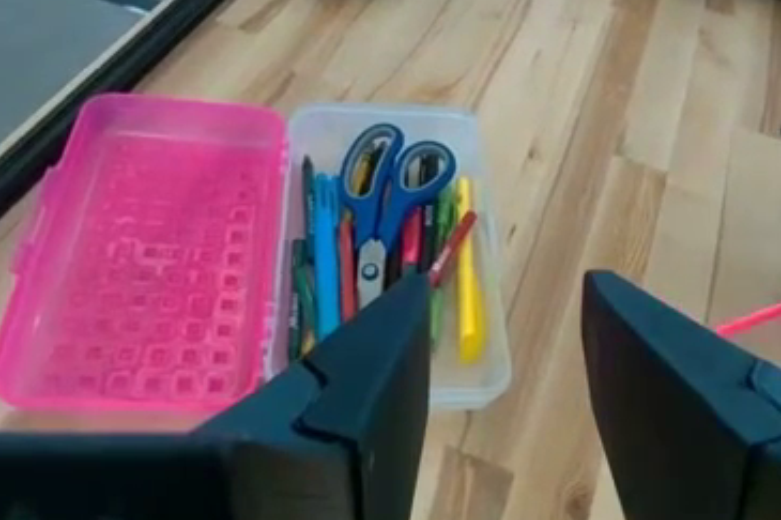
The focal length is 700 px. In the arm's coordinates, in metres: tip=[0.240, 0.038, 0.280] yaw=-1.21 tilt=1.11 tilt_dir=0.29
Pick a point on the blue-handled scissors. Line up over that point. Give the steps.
Blue-handled scissors: at (379, 204)
Where the gripper would land: below the image
Error right in the image ≈ -0.022 m
Error up in the image ≈ 0.240 m
Image right, in the arm's axes = (cos(yaw), sin(yaw)) = (cos(-1.21), sin(-1.21)) = (0.353, -0.936)
Image up, in the arm's axes = (-sin(yaw), cos(yaw)) = (0.936, 0.353)
Move = error right · image right + error up · image up = -0.022 · (0.353, -0.936) + 0.240 · (0.936, 0.353) = (0.217, 0.105) m
New position = tip + move = (0.240, 0.038) + (0.217, 0.105) = (0.457, 0.143) m
Length of the move = √(0.217² + 0.105²) = 0.241 m
Already lined up (within 0.02 m)? 0.241 ≥ 0.02, so no
